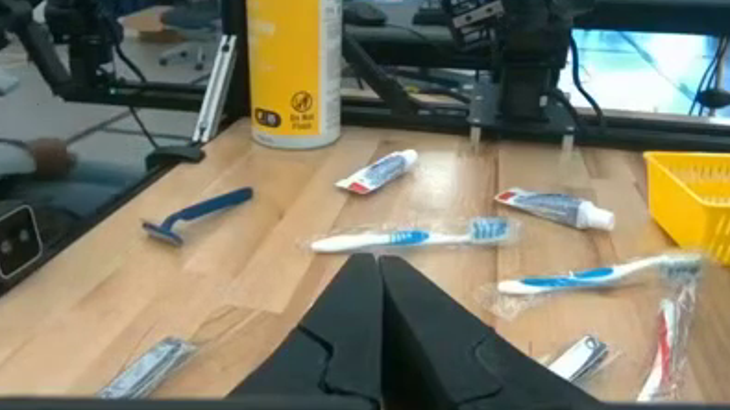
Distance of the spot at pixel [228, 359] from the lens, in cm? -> about 35.7 cm
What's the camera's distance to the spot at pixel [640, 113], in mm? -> about 815 mm
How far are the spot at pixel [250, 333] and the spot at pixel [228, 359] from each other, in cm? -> about 2.8 cm
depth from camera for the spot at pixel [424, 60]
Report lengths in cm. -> about 105.5 cm
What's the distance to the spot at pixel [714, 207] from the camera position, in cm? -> about 45.0 cm
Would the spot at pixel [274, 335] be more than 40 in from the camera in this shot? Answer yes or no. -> no
